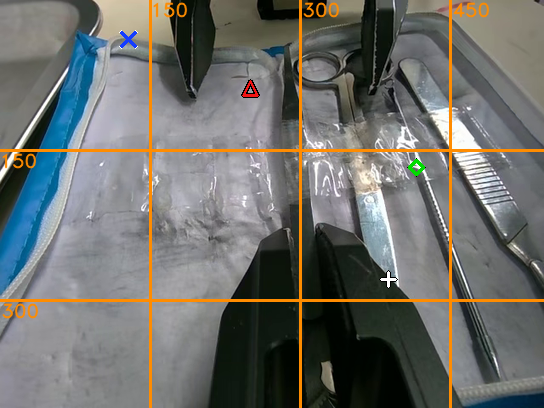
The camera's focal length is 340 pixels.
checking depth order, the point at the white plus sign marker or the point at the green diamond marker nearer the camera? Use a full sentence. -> Of the point at the white plus sign marker and the point at the green diamond marker, the one in front from the camera's view is the point at the white plus sign marker.
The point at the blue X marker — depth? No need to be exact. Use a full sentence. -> The range from the camera to the point at the blue X marker is 15 cm.
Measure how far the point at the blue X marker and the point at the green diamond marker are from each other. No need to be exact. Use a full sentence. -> distance from the point at the blue X marker to the point at the green diamond marker is roughly 14 cm
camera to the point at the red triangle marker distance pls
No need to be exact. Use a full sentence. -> The range from the camera to the point at the red triangle marker is 15 cm.
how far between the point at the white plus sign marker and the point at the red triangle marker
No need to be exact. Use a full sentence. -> The segment joining the point at the white plus sign marker and the point at the red triangle marker has a length of 11 cm.
